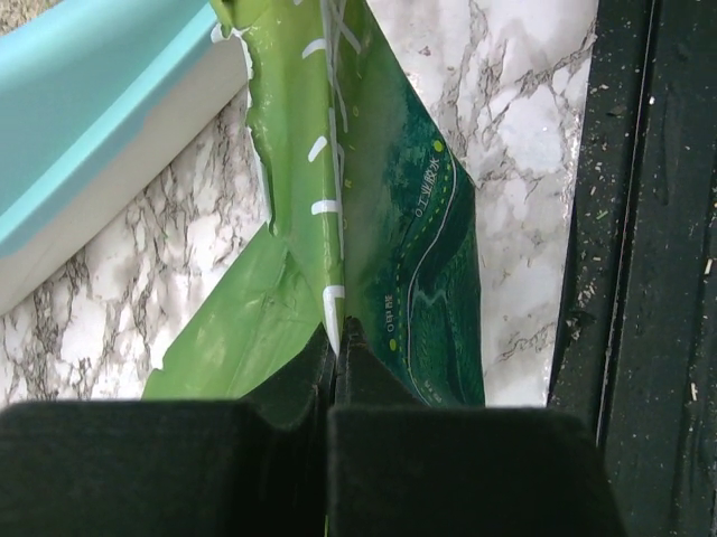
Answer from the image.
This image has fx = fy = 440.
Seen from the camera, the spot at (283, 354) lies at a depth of 16 cm.
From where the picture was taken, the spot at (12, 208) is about 26 cm away.
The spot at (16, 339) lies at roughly 37 cm from the camera.
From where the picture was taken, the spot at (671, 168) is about 27 cm away.
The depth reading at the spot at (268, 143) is 14 cm.
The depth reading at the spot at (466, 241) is 21 cm.
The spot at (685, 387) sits 26 cm from the camera.
